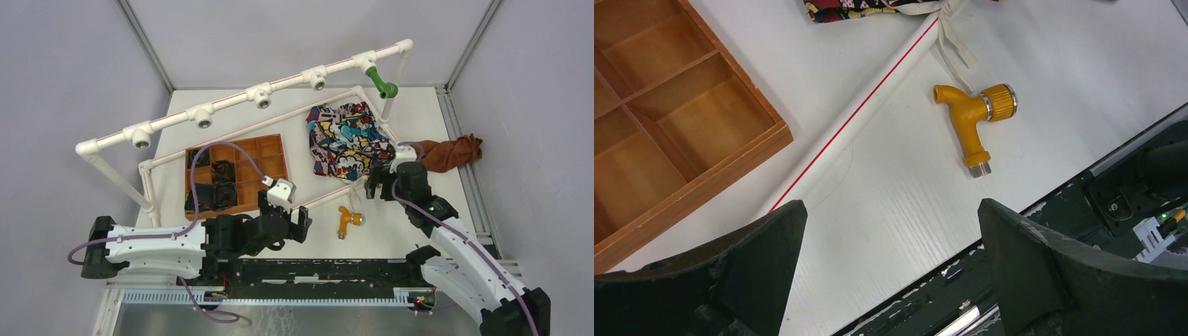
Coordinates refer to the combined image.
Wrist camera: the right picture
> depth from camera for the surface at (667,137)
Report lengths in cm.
About 27.4 cm.
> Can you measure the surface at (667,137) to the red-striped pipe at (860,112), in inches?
About 7.0 in.
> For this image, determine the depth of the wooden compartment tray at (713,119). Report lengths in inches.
About 11.3 in.
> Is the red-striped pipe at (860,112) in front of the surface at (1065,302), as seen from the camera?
No.
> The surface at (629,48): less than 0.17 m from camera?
No.
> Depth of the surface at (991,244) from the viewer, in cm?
About 13.2 cm.
